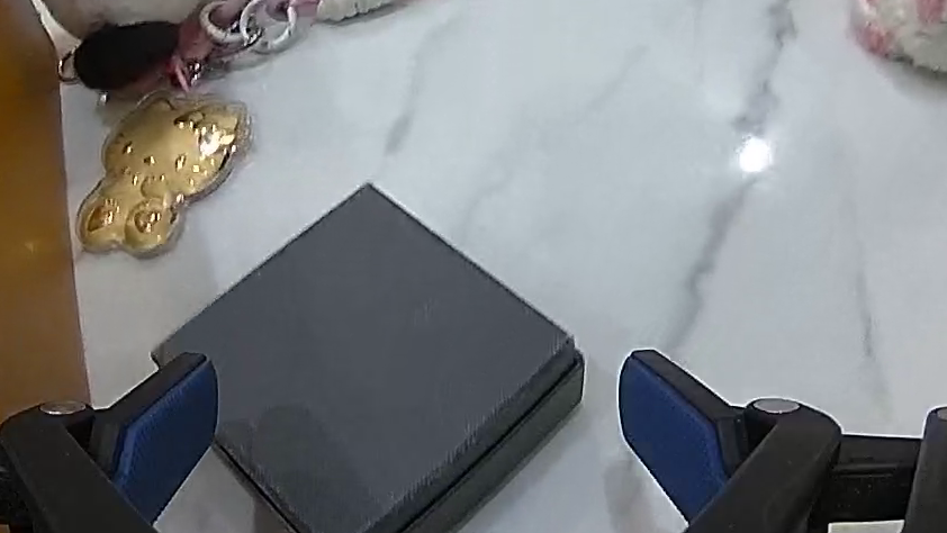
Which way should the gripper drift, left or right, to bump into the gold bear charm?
left
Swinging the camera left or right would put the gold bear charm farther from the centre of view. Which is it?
right
